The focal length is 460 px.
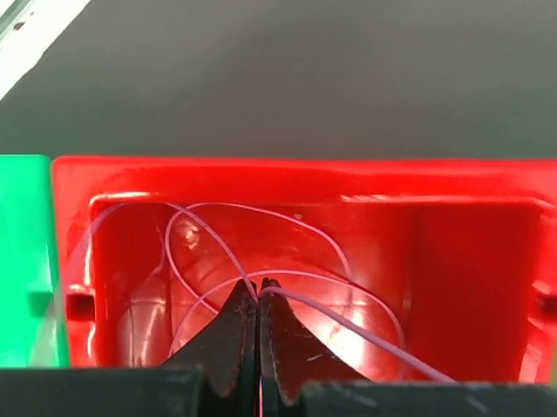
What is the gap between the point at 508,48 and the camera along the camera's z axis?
6.93 inches

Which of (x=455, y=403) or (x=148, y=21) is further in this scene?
(x=148, y=21)

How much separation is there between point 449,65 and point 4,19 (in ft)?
0.569

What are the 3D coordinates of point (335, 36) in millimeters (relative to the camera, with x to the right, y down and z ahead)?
(21, -63, 173)

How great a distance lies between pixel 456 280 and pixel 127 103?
0.438 feet

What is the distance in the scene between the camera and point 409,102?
0.178 meters

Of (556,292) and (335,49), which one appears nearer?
(556,292)

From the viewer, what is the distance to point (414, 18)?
17.2 centimetres

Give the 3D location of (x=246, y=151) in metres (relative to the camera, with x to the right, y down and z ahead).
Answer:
(-0.012, -0.022, 0.179)

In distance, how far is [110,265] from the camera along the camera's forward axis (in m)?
0.113

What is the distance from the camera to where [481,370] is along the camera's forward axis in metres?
0.132

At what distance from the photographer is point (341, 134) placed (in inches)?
7.05

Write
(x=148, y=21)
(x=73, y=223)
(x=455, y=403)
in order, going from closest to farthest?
(x=455, y=403)
(x=73, y=223)
(x=148, y=21)

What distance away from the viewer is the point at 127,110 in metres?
0.174

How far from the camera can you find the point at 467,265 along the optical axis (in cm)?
14.2

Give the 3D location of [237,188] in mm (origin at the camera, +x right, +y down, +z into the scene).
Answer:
(-9, -4, 99)

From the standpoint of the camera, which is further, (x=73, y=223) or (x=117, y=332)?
(x=117, y=332)

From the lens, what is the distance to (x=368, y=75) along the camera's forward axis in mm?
176

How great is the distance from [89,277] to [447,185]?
8.3 centimetres

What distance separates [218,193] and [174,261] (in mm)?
92

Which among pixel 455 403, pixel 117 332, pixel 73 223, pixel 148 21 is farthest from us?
pixel 148 21

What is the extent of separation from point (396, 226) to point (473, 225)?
0.047 meters
